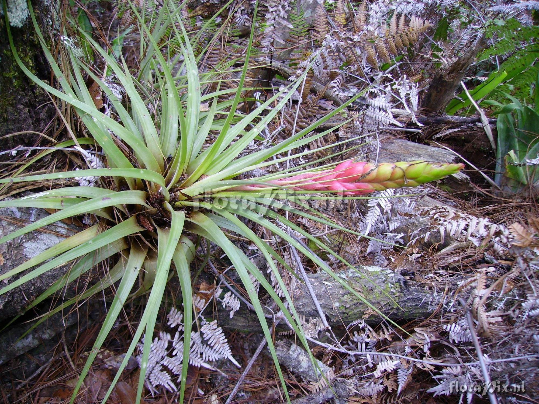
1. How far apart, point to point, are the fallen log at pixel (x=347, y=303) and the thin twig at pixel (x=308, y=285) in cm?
9.9
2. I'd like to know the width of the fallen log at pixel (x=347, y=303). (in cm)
9.9
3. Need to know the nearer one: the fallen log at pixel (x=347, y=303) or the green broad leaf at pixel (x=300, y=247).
green broad leaf
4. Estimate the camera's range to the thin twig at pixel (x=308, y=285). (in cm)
63.2
